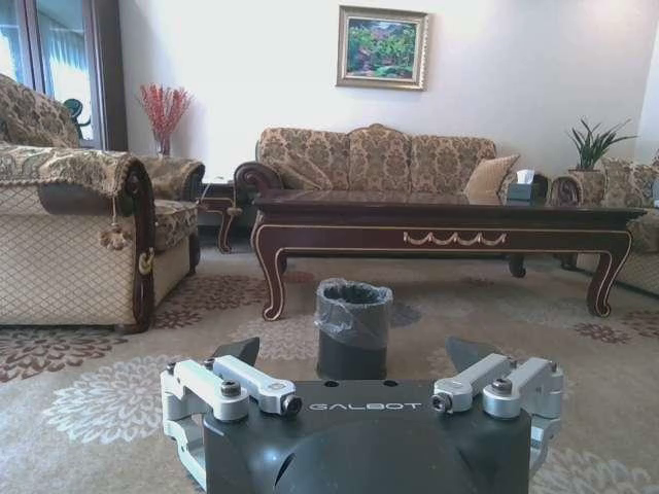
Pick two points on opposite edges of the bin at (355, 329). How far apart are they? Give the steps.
True size ≈ 21.4 cm
Opposite edges: (317, 327), (388, 331)
Size in pixels = sqrt((388 - 317)^2 + (331 - 327)^2) = 71 px
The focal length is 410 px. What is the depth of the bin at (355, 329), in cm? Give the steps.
Depth = focal length * true size / size in pixels = 410 * 21.4 / 71 = 123.6 cm
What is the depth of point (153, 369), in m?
1.250
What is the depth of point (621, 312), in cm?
197.3
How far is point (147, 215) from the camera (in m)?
1.532
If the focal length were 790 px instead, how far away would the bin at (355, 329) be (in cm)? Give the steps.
Depth = focal length * true size / size in pixels = 790 * 21.4 / 71 = 238.1 cm
